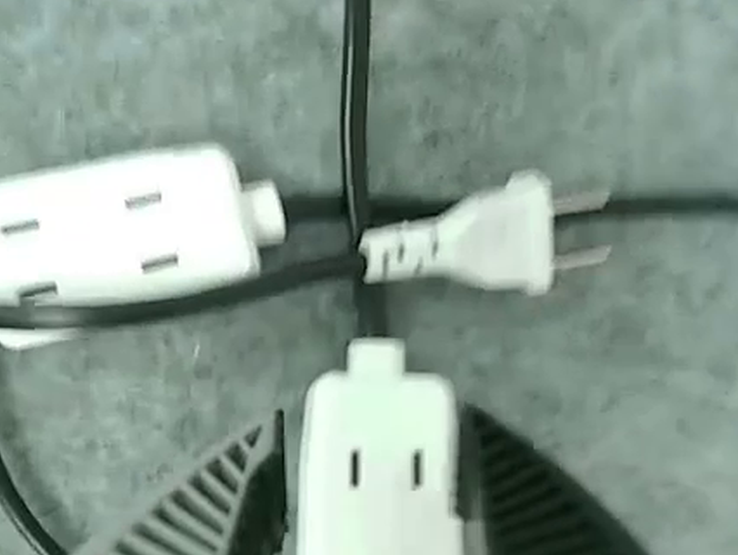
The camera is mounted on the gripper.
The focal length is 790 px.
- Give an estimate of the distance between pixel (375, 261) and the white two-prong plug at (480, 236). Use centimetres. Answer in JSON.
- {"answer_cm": 2.3}
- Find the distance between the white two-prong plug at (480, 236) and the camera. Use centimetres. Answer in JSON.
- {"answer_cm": 16.4}
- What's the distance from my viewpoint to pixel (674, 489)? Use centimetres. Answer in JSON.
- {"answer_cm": 19.7}
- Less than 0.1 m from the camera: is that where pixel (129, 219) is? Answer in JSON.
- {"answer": false}
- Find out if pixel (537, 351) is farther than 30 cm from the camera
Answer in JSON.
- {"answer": false}
